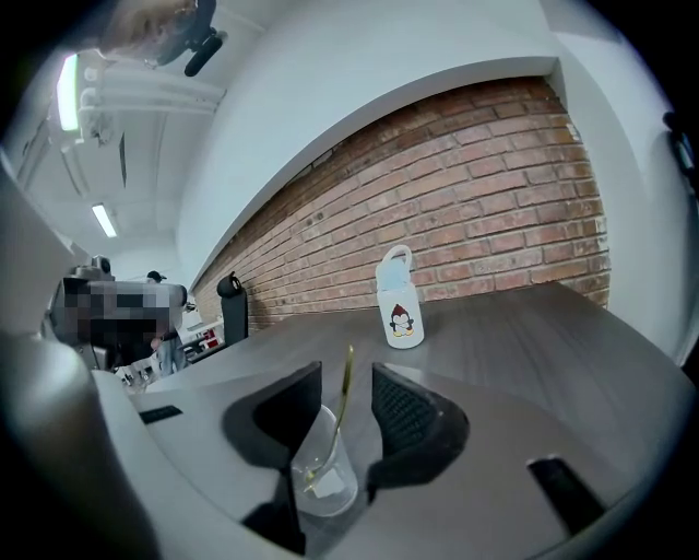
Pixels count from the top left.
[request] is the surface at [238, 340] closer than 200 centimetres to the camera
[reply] Yes
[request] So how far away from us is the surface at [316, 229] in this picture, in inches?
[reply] Approx. 28.4 inches
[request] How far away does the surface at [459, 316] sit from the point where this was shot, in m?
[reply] Approx. 0.370 metres
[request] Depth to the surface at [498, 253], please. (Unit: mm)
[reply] Approx. 391 millimetres
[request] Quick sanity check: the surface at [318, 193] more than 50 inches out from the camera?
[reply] No
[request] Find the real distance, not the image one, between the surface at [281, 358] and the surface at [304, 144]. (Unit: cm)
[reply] Approx. 72.5 centimetres
